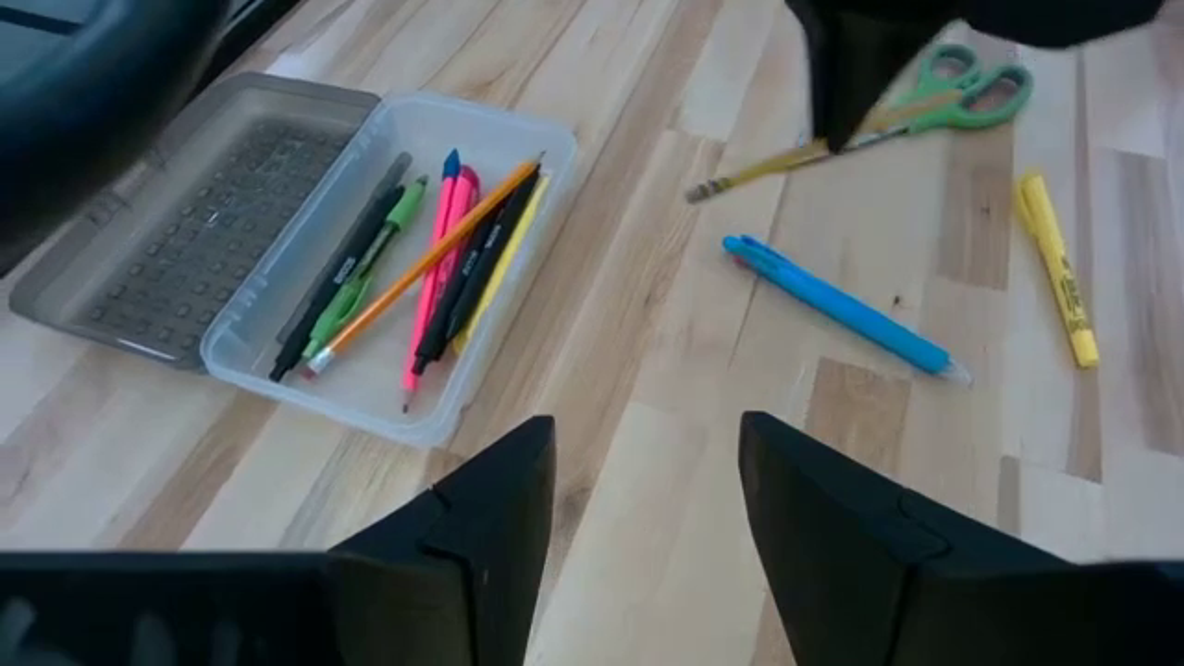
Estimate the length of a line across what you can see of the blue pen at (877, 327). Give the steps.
Physical size ≈ 14.8 cm
Edges: (726, 239), (970, 382)
Apparent size = √((970 − 726)² + (382 − 239)²) = 283 px
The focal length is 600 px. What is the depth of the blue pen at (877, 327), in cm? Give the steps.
Distance from the camera = focal length × physical size / apparent size = 600 × 14.8 / 283 = 31.4 cm
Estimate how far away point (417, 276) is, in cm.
34.5
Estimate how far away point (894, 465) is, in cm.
28.6
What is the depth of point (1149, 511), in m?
0.269
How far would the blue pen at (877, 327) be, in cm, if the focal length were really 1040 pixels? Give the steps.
Distance from the camera = focal length × physical size / apparent size = 1040 × 14.8 / 283 = 54.4 cm
